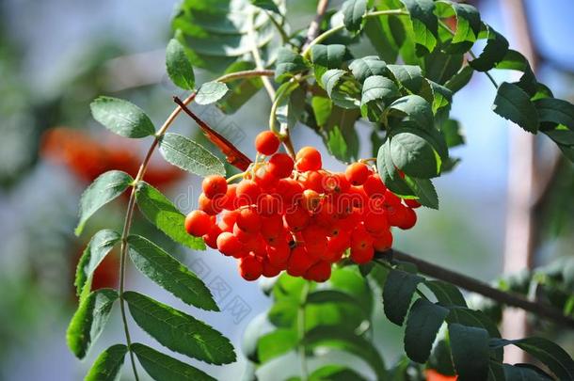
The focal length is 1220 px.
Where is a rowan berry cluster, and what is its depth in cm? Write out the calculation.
Position in the image: (298, 214)
Edges: (187, 216), (415, 214)
Apparent size = √((415 − 187)² + (216 − 214)²) = 228 px
Actual size ≈ 8.3 cm
Depth = focal length × actual size / apparent size = 1220 × 8.3 / 228 = 44.4 cm
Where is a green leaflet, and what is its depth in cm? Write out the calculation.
Position in the image: (180, 330)
Edges: (124, 298), (234, 360)
Apparent size = √((234 − 124)² + (360 − 298)²) = 126 px
Actual size ≈ 4.7 cm
Depth = focal length × actual size / apparent size = 1220 × 4.7 / 126 = 45.5 cm
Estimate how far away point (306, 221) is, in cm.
43.9
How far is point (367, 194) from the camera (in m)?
0.444
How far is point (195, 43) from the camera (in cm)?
58.2
